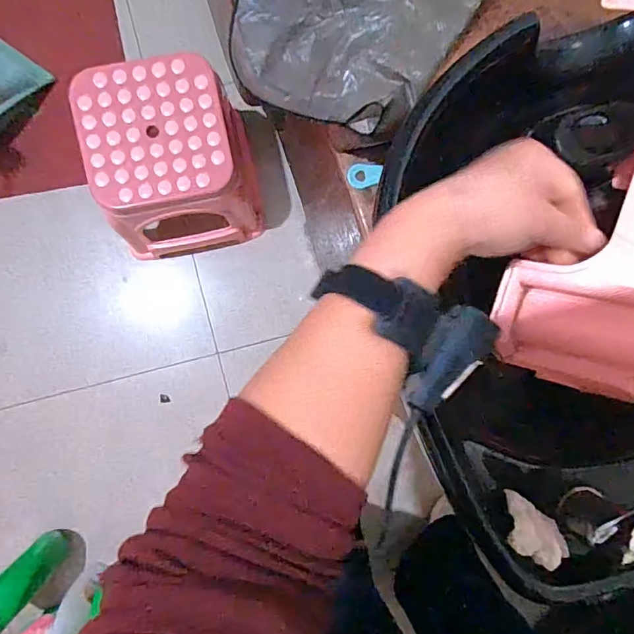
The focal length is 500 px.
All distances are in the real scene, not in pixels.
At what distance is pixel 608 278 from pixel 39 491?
1564 mm

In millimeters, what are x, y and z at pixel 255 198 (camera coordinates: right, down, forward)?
(-146, -282, 1189)

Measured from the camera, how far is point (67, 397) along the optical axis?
1.379 m

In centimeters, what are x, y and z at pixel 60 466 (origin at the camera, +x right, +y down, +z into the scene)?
(-72.7, 42.4, 142.1)

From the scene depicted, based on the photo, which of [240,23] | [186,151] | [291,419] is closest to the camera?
[291,419]

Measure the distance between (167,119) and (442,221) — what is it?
28.67 inches

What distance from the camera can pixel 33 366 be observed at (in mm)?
1325

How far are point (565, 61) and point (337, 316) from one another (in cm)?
41.7

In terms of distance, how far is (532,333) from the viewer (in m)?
0.372

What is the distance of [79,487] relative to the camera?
1.470 m

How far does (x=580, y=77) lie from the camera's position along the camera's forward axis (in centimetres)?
49.9

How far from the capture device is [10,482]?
137.0cm

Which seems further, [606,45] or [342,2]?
[342,2]

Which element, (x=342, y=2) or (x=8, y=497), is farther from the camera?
(x=8, y=497)

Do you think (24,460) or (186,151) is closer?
(186,151)

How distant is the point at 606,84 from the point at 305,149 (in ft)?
1.925

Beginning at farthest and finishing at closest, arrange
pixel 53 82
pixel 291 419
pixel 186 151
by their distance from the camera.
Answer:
pixel 53 82 → pixel 186 151 → pixel 291 419

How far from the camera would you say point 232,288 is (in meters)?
1.249

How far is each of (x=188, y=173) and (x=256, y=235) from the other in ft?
1.181

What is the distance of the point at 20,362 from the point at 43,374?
0.062 m

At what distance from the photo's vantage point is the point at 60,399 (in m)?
1.367

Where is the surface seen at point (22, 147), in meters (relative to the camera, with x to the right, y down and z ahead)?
(-0.695, -0.400, 1.180)

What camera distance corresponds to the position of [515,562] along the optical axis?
0.429 metres
